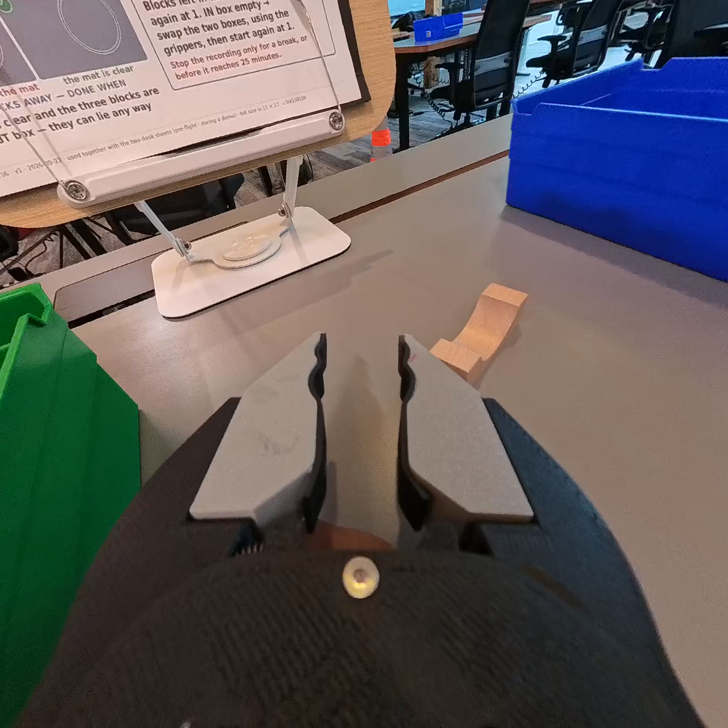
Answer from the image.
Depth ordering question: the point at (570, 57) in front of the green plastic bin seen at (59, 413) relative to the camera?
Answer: no
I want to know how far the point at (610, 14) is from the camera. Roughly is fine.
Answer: Maybe 254 cm.
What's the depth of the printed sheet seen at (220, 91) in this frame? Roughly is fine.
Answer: It's roughly 22 cm from the lens.
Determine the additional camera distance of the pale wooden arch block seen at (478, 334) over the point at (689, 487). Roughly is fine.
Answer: Something like 8 cm.
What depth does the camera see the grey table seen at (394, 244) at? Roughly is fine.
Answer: I'd estimate 36 cm.
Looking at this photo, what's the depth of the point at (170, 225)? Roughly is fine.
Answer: 135 cm.
